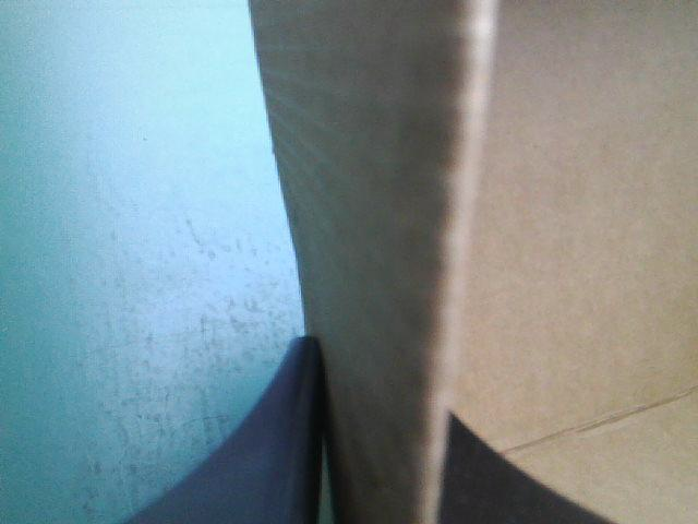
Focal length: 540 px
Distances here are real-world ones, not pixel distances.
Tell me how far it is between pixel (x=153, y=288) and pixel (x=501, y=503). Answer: 0.323 metres.
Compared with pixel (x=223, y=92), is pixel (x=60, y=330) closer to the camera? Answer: Yes.
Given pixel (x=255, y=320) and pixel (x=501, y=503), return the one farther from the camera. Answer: Pixel (x=255, y=320).
